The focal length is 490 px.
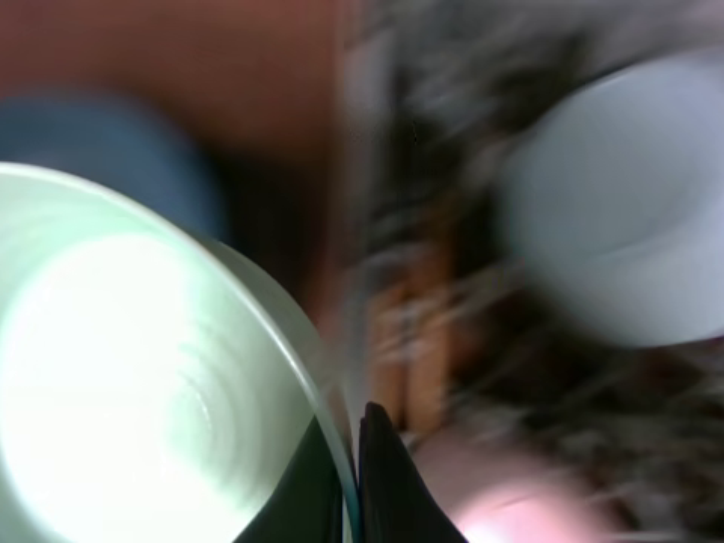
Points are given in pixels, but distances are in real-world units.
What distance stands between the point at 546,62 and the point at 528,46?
0.01 meters

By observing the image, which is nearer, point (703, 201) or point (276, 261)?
point (703, 201)

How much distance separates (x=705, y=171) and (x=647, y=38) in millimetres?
143

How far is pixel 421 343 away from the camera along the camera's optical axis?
0.26m

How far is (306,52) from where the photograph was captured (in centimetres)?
30.9

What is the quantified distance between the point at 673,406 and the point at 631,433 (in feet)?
0.08

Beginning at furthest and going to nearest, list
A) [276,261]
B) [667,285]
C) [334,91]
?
[334,91] → [276,261] → [667,285]

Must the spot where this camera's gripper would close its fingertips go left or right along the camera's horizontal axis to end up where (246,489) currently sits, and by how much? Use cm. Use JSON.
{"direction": "left", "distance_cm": 2.3}

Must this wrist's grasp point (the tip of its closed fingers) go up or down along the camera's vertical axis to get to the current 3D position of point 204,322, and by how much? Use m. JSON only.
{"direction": "up", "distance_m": 0.023}

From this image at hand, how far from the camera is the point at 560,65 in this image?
273mm

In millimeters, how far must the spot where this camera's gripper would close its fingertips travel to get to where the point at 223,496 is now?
40

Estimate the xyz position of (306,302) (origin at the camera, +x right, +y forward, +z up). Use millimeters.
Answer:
(-31, 273, -17)

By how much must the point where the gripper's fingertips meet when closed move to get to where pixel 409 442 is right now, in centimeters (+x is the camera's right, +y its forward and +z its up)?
(2.8, 15.0, -5.1)

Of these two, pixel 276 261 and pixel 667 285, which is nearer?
pixel 667 285

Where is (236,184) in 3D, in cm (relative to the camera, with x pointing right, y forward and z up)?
(-7.5, 28.8, 5.2)

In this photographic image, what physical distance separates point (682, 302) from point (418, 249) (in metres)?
0.13

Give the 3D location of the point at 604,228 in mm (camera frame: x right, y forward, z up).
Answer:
(90, 186, 16)

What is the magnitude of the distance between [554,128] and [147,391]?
0.19 metres

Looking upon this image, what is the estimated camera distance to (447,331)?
0.26 meters

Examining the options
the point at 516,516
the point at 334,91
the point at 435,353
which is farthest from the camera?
the point at 334,91

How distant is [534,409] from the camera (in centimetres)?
25.1

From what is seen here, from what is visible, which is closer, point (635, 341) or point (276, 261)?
point (635, 341)

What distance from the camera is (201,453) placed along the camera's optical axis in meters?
0.12

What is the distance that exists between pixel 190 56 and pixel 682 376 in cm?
33.6

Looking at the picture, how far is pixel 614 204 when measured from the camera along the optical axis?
0.608 feet

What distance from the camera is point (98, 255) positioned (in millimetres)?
112

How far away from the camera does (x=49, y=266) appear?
11.2 centimetres
